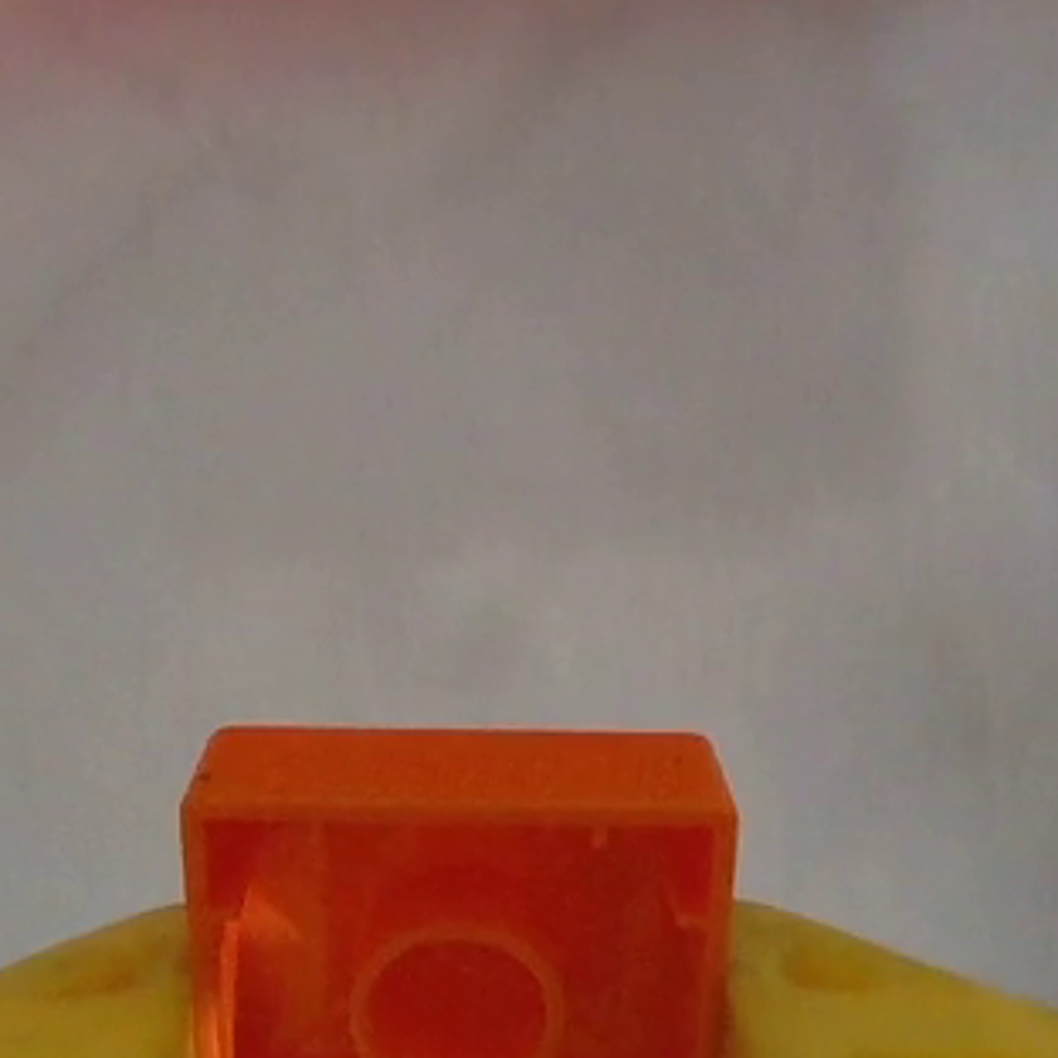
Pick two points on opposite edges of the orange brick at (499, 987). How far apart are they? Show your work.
Real size ≈ 3.2 cm
Edge pixels: (194, 981), (723, 992)
Apparent size = √((723 − 194)² + (992 − 981)²) = 529 px
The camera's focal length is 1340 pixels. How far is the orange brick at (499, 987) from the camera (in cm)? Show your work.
Depth = focal length × real size ÷ apparent size = 1340 × 3.2 ÷ 529 = 8.1 cm
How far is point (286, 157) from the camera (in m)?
0.19
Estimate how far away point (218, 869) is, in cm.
8.2
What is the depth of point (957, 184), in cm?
19.4
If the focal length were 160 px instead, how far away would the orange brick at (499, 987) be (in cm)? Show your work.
Depth = focal length × real size ÷ apparent size = 160 × 3.2 ÷ 529 = 1.0 cm
